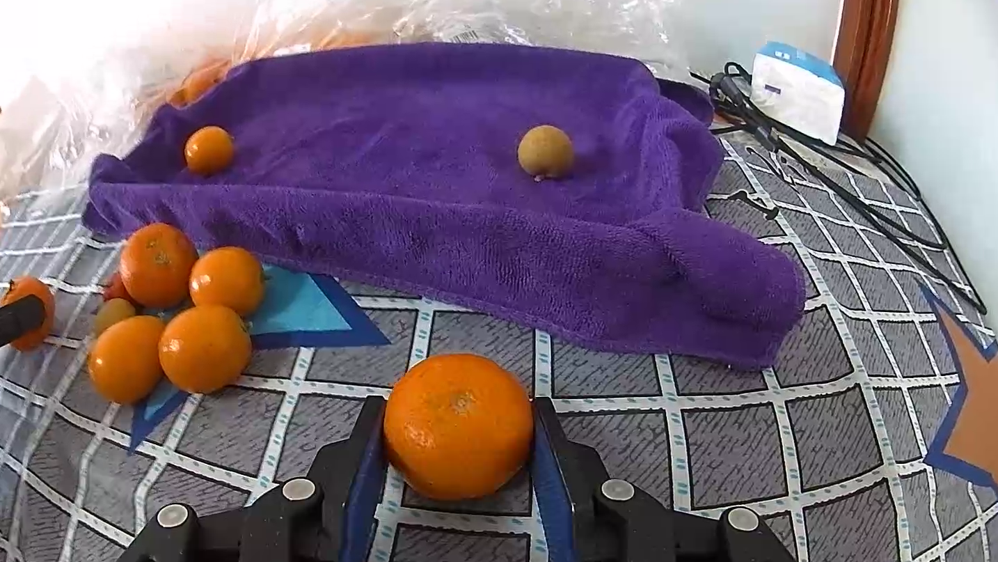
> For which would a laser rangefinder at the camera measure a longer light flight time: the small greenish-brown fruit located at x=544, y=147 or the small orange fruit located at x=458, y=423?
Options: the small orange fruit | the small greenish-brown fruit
the small greenish-brown fruit
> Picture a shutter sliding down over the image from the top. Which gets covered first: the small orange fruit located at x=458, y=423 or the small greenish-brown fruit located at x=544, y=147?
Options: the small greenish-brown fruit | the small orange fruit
the small greenish-brown fruit
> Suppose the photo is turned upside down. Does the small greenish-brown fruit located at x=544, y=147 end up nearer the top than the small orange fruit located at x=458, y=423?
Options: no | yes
no
